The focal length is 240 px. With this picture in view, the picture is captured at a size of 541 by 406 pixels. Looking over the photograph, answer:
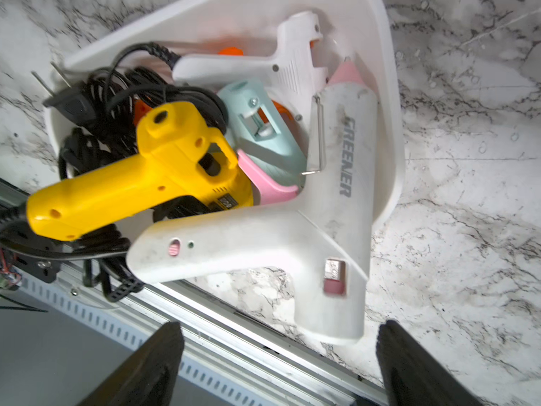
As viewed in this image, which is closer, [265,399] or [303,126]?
[303,126]

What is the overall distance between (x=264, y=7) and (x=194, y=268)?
160 millimetres

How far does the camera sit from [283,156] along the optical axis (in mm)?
154

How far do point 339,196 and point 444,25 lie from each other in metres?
0.152

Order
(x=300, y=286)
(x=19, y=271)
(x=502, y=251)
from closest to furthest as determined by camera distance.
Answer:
(x=300, y=286) < (x=502, y=251) < (x=19, y=271)

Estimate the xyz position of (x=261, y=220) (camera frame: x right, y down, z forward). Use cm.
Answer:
(-0.5, 0.9, 12.8)

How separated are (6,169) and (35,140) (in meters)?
0.059

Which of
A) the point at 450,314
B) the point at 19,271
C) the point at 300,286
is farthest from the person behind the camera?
the point at 19,271

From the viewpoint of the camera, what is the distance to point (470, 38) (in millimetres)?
166

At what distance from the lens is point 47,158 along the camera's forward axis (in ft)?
0.873

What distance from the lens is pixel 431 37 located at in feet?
0.559

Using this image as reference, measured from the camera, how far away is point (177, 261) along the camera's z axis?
0.438ft

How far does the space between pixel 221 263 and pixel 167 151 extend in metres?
0.060

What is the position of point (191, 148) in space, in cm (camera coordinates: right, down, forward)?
(-4.1, -2.6, 12.7)

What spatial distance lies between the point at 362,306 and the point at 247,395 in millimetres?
283

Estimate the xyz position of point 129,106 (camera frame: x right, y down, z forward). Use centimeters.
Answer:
(-9.9, -6.3, 17.2)

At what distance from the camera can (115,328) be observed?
32.5 cm

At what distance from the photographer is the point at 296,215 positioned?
0.127 metres

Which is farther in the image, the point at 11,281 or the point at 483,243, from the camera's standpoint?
the point at 11,281

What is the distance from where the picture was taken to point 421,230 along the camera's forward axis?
21.5 cm

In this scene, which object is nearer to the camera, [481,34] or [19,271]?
[481,34]

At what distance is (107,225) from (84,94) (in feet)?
0.267

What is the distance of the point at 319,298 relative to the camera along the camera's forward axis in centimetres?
11.8
